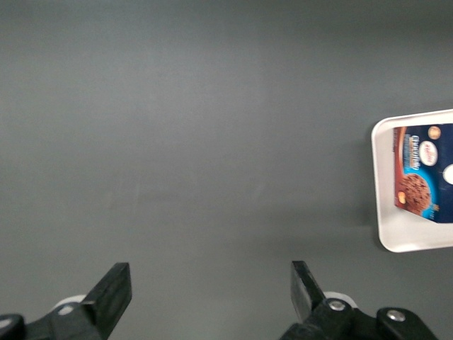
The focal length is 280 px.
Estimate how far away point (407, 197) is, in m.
0.480
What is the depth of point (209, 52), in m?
0.501
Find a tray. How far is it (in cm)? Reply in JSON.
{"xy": [405, 231], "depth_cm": 53.8}
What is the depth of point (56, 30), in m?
0.497
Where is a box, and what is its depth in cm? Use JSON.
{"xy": [422, 146], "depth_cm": 43.2}
